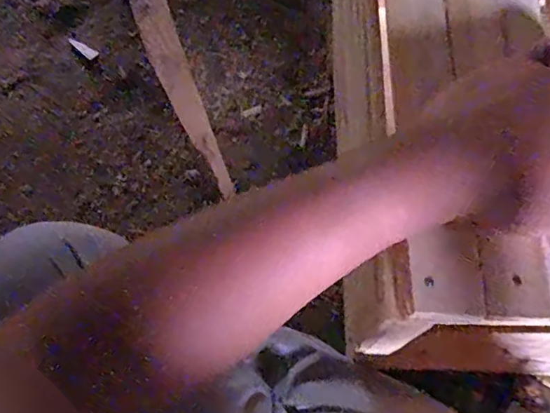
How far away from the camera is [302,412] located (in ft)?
1.68

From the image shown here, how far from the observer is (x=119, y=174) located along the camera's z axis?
2.300ft

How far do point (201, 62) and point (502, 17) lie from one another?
1.577 ft

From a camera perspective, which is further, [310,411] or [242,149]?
[242,149]

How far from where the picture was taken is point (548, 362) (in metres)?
0.61

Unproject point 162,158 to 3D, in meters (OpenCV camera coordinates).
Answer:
(-0.157, -0.067, 0.725)

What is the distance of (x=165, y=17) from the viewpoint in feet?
2.61

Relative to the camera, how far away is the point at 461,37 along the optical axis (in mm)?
375

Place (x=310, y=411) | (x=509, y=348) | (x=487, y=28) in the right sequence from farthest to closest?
(x=509, y=348) > (x=310, y=411) > (x=487, y=28)

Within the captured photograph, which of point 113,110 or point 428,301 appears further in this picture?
point 113,110

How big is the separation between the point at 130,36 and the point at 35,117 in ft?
0.63

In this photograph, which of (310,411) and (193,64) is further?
(193,64)

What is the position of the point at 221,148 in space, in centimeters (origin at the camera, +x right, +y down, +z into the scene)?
(-7.7, -8.1, 73.6)

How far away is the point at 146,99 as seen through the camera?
75.4 cm

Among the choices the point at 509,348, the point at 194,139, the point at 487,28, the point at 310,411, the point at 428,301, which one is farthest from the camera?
the point at 194,139

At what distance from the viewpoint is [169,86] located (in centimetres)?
76.2

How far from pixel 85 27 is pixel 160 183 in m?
0.28

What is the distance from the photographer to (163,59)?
0.77m

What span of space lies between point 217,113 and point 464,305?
505mm

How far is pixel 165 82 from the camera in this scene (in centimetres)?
76.3

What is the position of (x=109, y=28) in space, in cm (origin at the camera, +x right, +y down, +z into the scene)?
(-25.4, -27.2, 78.9)

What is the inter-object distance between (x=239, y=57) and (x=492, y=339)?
486 mm

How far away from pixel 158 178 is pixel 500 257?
0.48 m
